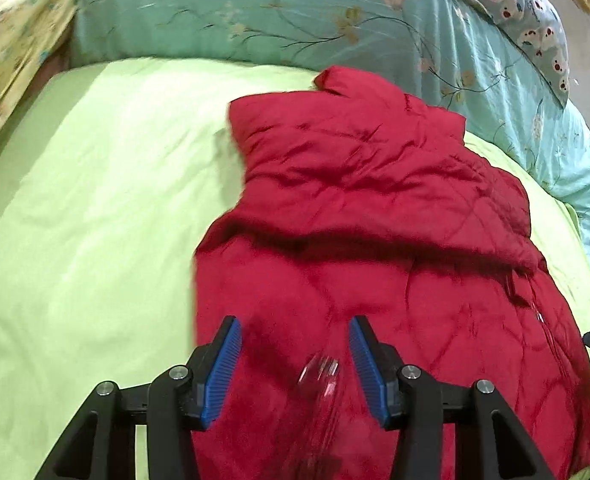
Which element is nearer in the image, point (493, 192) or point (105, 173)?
point (105, 173)

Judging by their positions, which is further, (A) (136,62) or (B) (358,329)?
(A) (136,62)

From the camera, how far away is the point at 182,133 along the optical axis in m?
0.271

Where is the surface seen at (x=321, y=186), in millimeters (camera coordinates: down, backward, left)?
(-41, -198, -20)

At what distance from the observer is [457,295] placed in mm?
200

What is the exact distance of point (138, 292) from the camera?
170mm

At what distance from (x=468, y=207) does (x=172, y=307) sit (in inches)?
10.68

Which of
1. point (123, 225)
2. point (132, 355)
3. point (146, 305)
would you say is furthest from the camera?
point (123, 225)

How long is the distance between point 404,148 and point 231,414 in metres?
0.241

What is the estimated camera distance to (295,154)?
0.640 ft

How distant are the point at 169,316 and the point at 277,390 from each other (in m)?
0.093

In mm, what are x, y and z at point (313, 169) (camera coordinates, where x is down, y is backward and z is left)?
(-54, -194, -14)

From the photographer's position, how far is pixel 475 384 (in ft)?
0.203

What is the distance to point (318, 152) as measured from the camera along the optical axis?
0.196 meters

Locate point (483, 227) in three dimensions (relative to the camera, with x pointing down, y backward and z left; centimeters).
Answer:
(-1.5, -21.1, -18.6)

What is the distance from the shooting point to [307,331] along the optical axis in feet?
0.510

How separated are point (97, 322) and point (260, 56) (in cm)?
44.2

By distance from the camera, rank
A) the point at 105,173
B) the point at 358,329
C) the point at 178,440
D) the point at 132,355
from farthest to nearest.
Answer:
the point at 105,173 > the point at 132,355 > the point at 358,329 > the point at 178,440

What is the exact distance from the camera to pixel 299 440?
0.119 meters

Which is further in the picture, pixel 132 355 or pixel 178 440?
pixel 132 355

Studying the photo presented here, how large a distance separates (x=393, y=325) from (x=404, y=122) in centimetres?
19.5

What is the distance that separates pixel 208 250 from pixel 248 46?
0.372 meters

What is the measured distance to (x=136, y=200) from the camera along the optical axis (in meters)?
0.213
